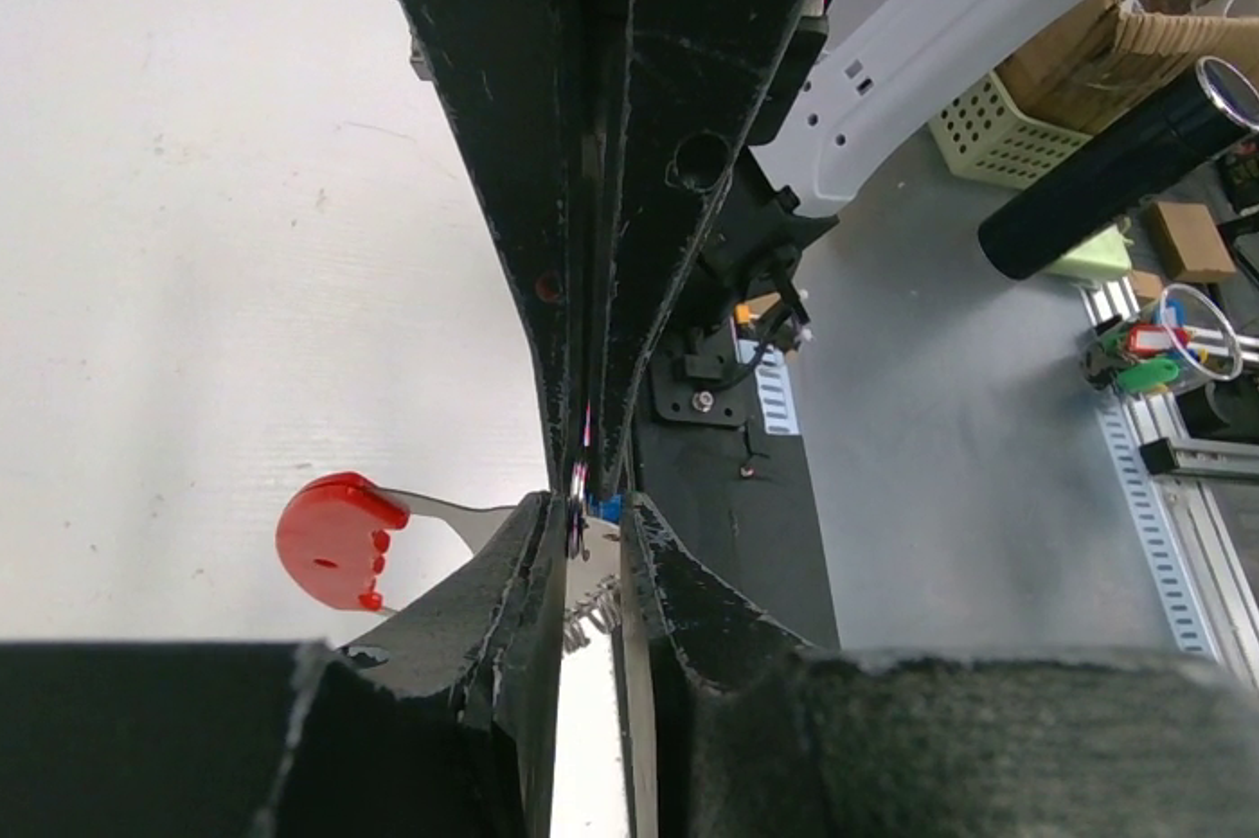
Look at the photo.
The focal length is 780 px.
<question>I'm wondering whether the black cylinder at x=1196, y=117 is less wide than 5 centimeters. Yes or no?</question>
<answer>no</answer>
